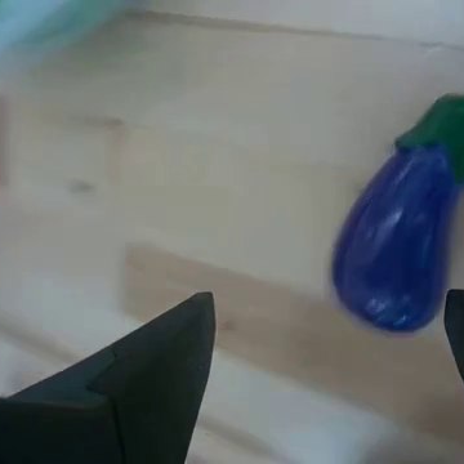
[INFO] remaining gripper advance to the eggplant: 1.4 centimetres
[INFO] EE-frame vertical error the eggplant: up 1.3 centimetres
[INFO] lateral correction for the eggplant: right
